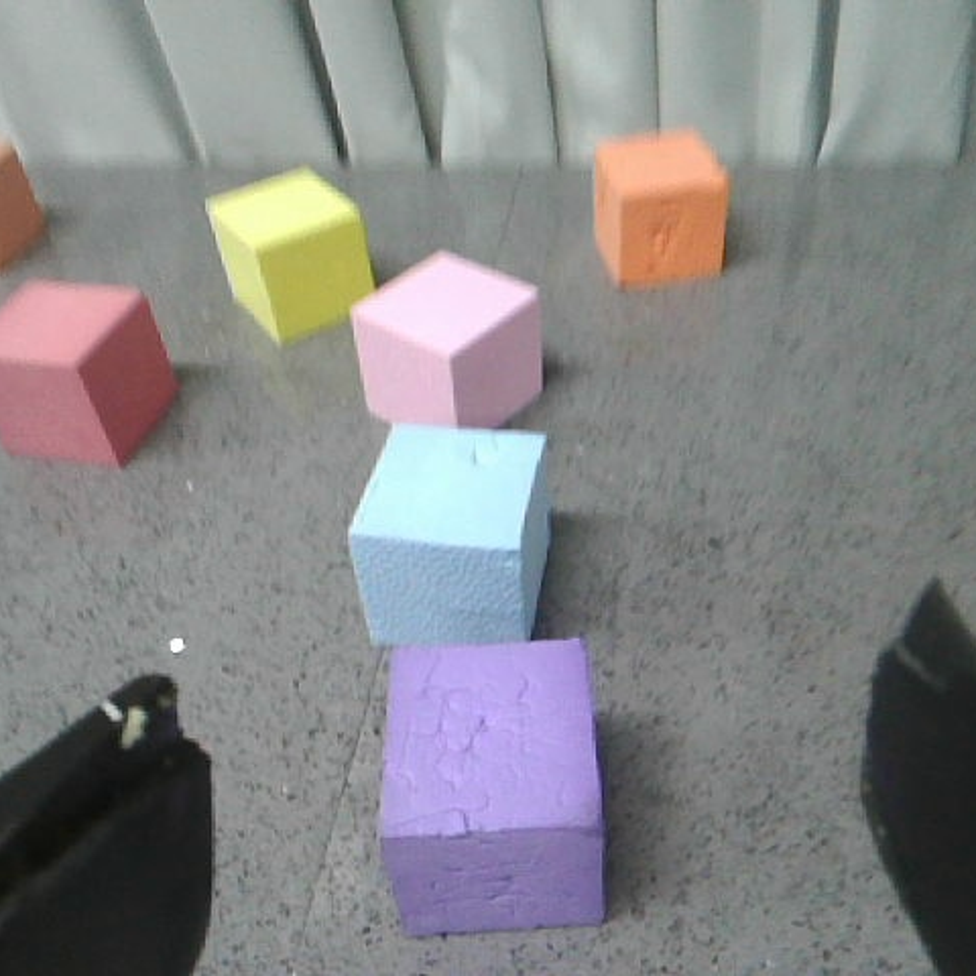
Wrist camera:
Give me the width of the textured purple cube at (489,812), please. Report lengths in cm. Answer in a sentence.
Answer: A gripper closing on the textured purple cube at (489,812) needs an opening of about 5.7 centimeters.
What's the depth to the top block at (661,181) in cm? Answer in a sentence.
Answer: The camera's distance to the top block at (661,181) comes out to 52.1 centimeters.
Tell me the width of the top block at (661,181) in the real world. Report lengths in cm. Answer in a sentence.
Answer: To grasp the top block at (661,181), the gripper must open about 7.1 centimeters.
